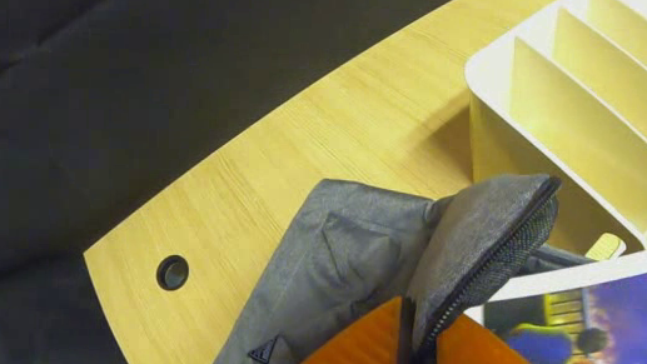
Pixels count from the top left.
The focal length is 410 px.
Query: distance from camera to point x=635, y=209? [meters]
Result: Approx. 0.349 metres.
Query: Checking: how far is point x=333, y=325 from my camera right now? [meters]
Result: Approx. 0.390 metres.
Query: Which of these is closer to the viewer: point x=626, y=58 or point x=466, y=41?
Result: Point x=626, y=58.
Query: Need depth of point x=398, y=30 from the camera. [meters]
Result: Approx. 0.648 metres.
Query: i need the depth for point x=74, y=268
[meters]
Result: Approx. 0.602 metres.
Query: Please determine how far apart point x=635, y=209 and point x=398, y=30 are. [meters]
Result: Approx. 0.508 metres.
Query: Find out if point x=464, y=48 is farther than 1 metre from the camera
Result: No.
